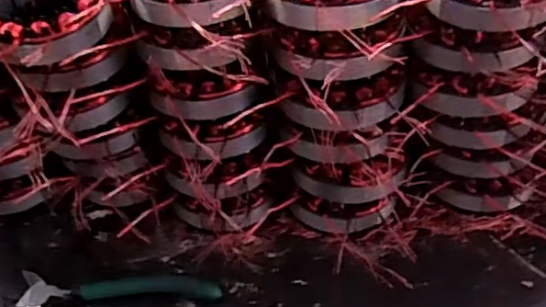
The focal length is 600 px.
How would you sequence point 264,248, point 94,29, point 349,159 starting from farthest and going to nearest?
point 264,248 → point 349,159 → point 94,29

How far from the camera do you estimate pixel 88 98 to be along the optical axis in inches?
15.77

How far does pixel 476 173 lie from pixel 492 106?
0.071 m

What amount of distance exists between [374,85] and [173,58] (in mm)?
131

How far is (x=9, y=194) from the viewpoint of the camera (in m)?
0.466

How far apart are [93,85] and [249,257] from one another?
0.167m

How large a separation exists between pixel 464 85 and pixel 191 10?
0.177 metres

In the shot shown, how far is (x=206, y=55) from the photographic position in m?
0.384

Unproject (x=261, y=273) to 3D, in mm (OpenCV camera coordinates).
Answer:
(-8, 87, 439)

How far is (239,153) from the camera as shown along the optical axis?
1.410 feet

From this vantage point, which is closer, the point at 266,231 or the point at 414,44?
the point at 414,44

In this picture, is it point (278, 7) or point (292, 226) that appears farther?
point (292, 226)

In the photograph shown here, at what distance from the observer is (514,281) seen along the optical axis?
42.1cm

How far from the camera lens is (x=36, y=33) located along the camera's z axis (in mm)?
349

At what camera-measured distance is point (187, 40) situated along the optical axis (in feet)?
1.242

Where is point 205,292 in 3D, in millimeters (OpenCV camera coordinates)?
(-47, 96, 413)

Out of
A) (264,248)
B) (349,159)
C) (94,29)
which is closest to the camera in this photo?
(94,29)

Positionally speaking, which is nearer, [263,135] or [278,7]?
[278,7]

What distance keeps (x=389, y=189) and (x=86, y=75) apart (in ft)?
0.725

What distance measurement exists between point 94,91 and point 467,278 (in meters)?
0.288

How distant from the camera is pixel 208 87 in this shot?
1.304 ft

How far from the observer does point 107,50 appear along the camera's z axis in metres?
0.391

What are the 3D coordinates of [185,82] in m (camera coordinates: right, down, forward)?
(-0.059, -0.048, 0.402)
